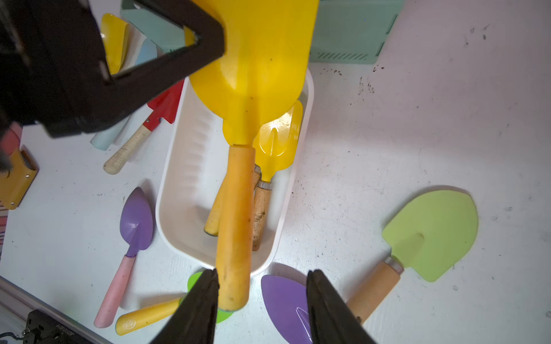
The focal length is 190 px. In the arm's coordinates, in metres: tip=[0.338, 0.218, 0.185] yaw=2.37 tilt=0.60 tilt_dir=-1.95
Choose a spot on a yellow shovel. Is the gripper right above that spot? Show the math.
Yellow shovel: at (247, 86)
Where the gripper would land: (299, 223)
Error right in the picture: about -0.021 m
Error up in the picture: about 0.108 m
Picture right, in the arm's axes = (cos(yaw), sin(yaw)) = (cos(2.37), sin(2.37)) = (-0.717, 0.697)
Picture up, in the arm's axes = (-sin(yaw), cos(yaw)) = (-0.697, -0.717)
Move = error right * picture right + error up * picture up = -0.021 * (-0.717, 0.697) + 0.108 * (-0.697, -0.717) = (-0.060, -0.092) m
Target = tip + move = (0.338, 0.218) + (-0.060, -0.092) = (0.278, 0.126) m
Distance to move = sqrt((-0.060)^2 + (-0.092)^2) = 0.110 m
Lined up (within 0.02 m)? 0.110 >= 0.02, so no
